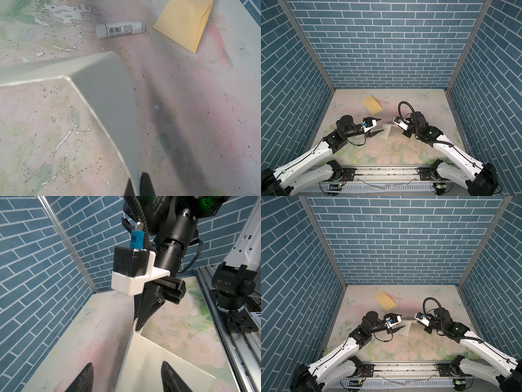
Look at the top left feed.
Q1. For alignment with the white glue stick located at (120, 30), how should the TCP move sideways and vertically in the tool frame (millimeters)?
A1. 28 mm to the left, 13 mm up

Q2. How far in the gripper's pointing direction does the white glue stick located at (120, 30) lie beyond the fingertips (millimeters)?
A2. 294 mm

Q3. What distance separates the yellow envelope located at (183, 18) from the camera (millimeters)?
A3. 441 mm

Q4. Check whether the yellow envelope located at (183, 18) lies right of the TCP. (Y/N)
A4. Y

